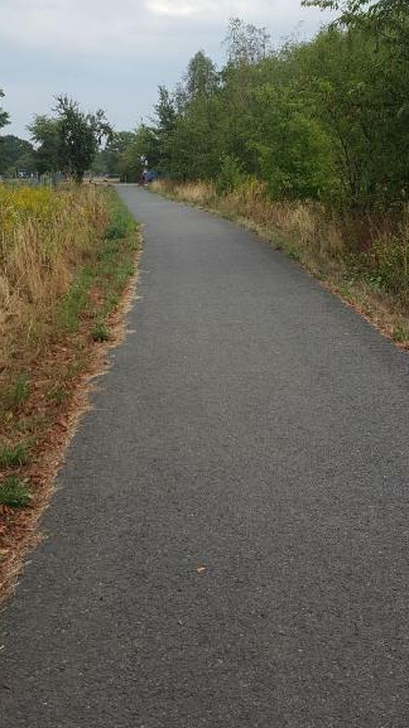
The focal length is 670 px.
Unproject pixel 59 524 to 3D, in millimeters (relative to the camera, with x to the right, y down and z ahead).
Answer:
(-794, 870, 3766)

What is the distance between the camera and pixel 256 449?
4.62 meters

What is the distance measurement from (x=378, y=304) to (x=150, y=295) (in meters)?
3.26

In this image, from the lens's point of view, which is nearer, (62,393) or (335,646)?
(335,646)

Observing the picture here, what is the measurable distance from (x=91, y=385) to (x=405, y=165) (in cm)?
631

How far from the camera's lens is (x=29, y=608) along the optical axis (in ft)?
10.1

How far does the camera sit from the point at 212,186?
30925 millimetres

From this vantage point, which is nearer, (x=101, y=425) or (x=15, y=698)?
(x=15, y=698)

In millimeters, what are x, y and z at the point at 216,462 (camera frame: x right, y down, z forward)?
(77, 633, 4456)

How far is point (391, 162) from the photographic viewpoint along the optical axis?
996 cm

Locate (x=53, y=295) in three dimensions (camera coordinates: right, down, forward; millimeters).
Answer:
(-1983, -901, 8721)

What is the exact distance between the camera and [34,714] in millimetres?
2494

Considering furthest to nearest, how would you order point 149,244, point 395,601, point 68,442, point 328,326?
point 149,244 > point 328,326 > point 68,442 > point 395,601

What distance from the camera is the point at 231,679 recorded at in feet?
8.68

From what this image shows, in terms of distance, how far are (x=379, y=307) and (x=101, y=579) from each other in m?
6.23

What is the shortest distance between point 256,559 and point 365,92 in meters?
8.39

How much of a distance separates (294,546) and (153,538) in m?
0.73

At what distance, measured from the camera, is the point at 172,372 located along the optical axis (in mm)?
6329

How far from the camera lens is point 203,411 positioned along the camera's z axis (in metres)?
5.34

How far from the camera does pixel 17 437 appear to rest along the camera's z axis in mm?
4776

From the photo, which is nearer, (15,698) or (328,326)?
(15,698)

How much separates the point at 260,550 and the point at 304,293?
6.64 metres

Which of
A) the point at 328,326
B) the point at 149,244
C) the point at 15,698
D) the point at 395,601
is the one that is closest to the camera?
the point at 15,698
